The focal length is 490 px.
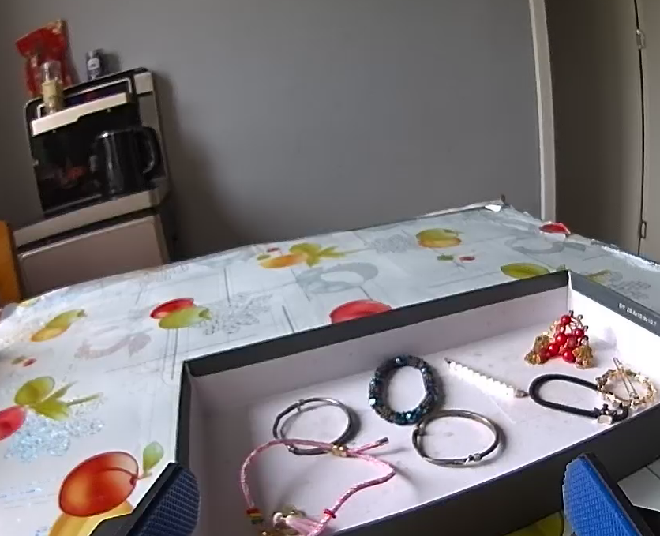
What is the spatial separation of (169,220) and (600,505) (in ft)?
4.273

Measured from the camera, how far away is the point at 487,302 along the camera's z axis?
336 millimetres

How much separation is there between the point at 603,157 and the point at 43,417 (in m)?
2.464

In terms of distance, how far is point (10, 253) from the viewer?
651 mm

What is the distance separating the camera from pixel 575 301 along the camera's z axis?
1.120 ft

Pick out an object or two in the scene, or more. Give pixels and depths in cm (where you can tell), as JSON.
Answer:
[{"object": "silver bangle", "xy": [456, 437]}, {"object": "dark beaded bracelet", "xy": [405, 378]}, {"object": "thin dark bangle", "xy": [316, 420]}, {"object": "gold clip", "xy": [628, 384], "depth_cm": 24.3}, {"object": "pink cord bracelet", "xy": [305, 483]}, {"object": "black hair tie", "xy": [573, 396]}]

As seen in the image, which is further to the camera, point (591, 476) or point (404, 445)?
point (404, 445)

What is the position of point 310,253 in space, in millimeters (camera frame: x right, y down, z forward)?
(-25, -19, 624)

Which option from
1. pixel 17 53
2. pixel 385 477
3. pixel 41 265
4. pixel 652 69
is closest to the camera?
pixel 385 477

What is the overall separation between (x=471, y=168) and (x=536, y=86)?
40.9 cm

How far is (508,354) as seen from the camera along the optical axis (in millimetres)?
315

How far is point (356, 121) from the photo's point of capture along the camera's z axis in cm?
147.5

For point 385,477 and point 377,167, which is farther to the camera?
point 377,167

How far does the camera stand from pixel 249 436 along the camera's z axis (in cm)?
27.4

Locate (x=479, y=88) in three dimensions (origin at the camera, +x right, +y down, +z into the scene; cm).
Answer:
(48.8, -62.5, 152.1)

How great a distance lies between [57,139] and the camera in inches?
47.67

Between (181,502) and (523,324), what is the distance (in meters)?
0.311

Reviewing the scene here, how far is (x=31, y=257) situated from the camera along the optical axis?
102.2 cm
